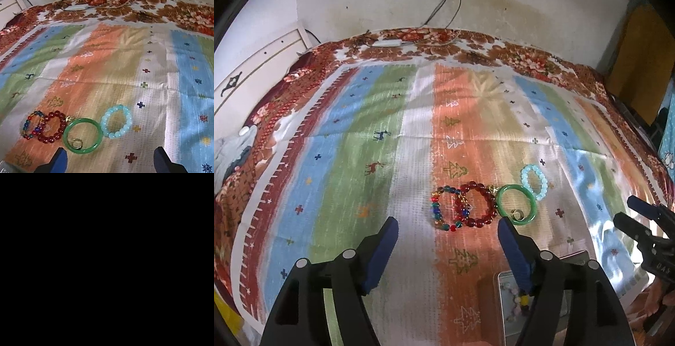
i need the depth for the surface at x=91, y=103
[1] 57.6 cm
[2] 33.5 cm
[2] 33.5 cm
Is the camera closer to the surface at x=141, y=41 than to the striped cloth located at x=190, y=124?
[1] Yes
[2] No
[2] No
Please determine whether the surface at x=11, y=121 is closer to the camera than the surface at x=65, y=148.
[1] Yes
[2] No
[2] No
